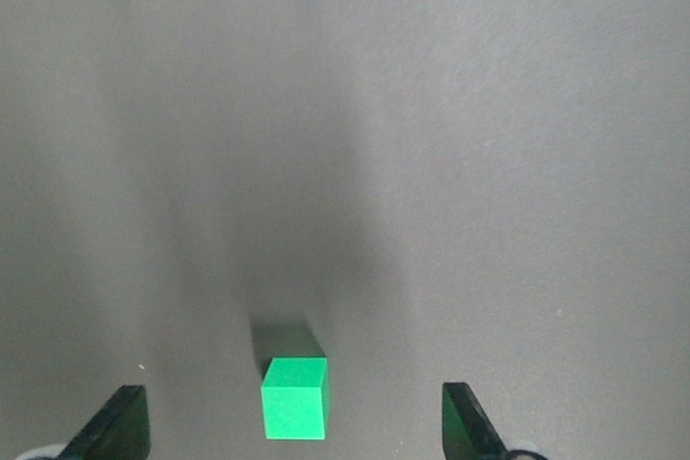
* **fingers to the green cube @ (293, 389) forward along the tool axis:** 119 millimeters
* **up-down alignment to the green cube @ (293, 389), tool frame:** 41 millimeters down
